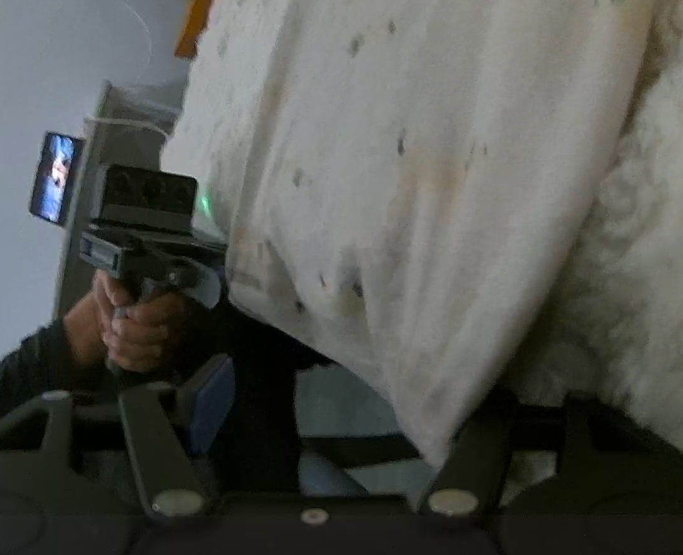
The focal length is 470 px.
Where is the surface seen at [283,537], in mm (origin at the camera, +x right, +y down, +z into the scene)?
(-7, 31, 50)

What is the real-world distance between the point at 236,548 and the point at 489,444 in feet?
0.16

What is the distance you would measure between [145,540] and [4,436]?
4.4cm

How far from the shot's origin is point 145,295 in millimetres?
310

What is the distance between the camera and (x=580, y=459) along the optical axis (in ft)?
0.21

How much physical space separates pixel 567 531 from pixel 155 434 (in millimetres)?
69

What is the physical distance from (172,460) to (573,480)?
0.06 meters

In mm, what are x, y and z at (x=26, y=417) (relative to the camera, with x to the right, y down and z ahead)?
(-61, 28, 74)

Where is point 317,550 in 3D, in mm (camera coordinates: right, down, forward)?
(-2, 32, 48)

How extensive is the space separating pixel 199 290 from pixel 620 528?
268 mm

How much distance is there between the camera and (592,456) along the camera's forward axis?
0.07 meters

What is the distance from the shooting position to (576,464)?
0.06 metres

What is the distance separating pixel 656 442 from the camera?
2.72 inches

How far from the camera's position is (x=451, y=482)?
0.06 m

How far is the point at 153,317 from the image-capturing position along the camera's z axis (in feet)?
1.01

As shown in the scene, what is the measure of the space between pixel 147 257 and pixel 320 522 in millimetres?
247

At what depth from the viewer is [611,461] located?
0.206ft

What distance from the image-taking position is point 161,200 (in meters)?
0.34
